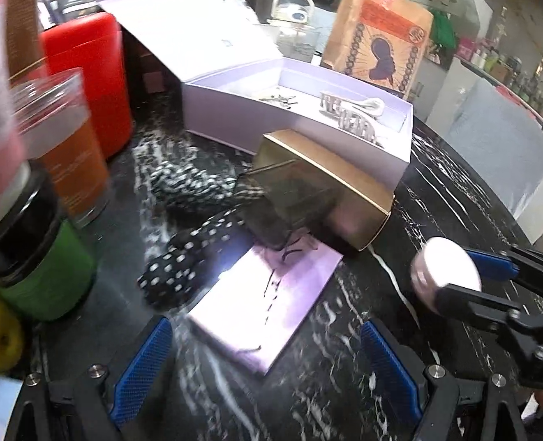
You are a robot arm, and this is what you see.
Prompt: depth from camera for the gold box at pixel x=331, y=183
Roughly is fine.
Response: 0.16 m

Prompt: From where this photo was taken, how far away is the point at x=319, y=266? Roughly is fine.
Response: 0.15 m

Prompt: Need depth of the flat lilac card box at pixel x=265, y=299 from the camera. Roughly is fine.
Response: 0.13 m

Prompt: Using depth, how far is the gold box at pixel x=331, y=183 from the black dotted cloth at pixel x=179, y=266? Roughly is fine.
Response: 0.11 m

Prompt: Can you tell me whether the point at x=337, y=162 or the green-labelled jar at pixel x=47, y=274 is closer to the camera?
Response: The green-labelled jar at pixel x=47, y=274

Prompt: How far is the black dotted cloth at pixel x=179, y=266 from where the picture was taken? Roughly is fine.
Response: 0.13 m

Prompt: How far is the open lilac gift box at pixel x=306, y=134 from where the picture was taken? Roughly is fine.
Response: 0.20 m

